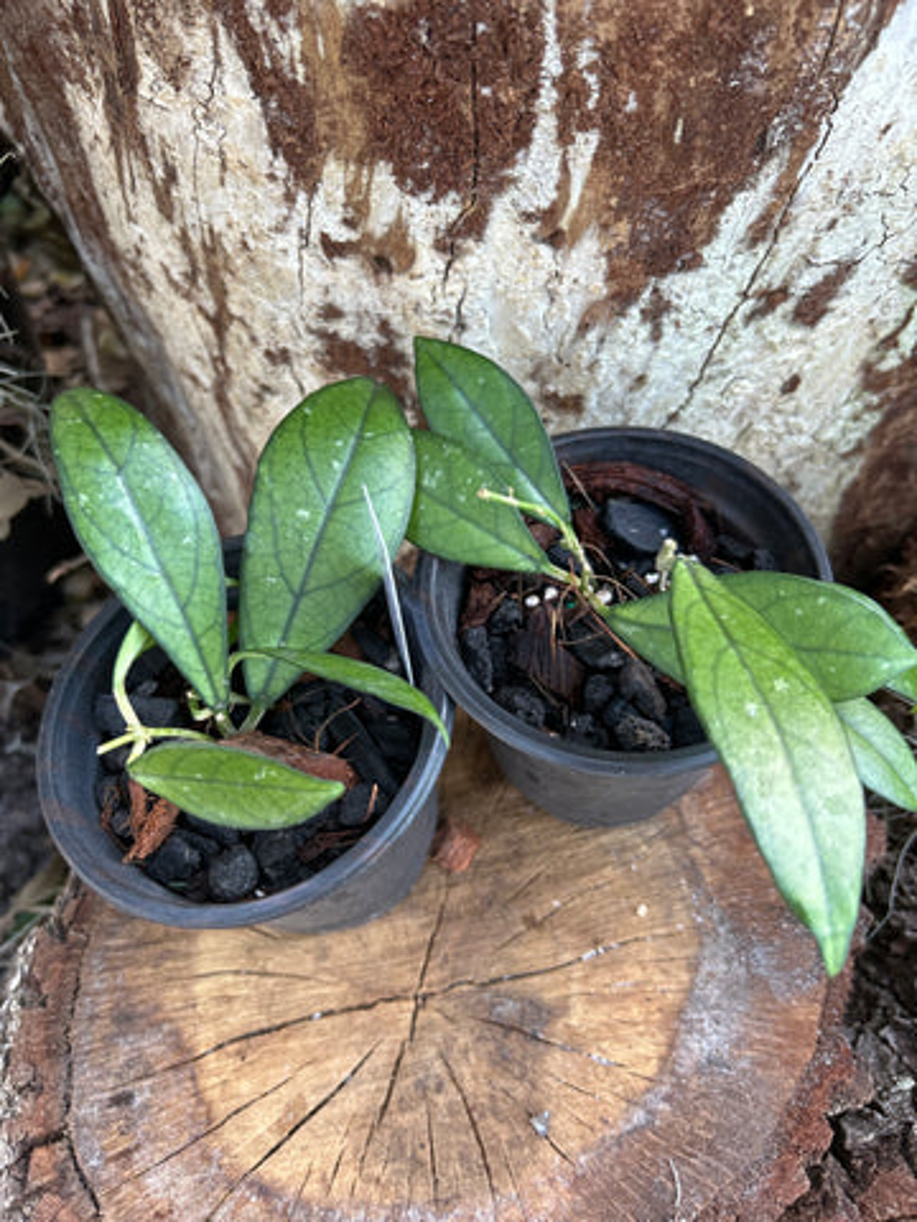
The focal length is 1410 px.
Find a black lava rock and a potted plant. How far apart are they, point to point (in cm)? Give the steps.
Black lava rock: pixel (635, 525), depth ~ 37.9 cm
Potted plant: pixel (212, 645), depth ~ 34.5 cm
Difference in the image plane ~ 11.2 cm
Depth difference = 37.9 - 34.5 = 3.4 cm
Straight-line distance = sqrt(difference in the image plane**2 + depth difference**2) = sqrt(11.2**2 + 3.4**2) = 11.7 cm
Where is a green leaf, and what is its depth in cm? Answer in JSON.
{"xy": [775, 754], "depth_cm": 28.6}
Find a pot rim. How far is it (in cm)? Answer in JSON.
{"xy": [546, 742], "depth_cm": 33.9}
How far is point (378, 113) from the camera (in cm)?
33.6
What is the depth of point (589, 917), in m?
0.39
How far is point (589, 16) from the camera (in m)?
0.31
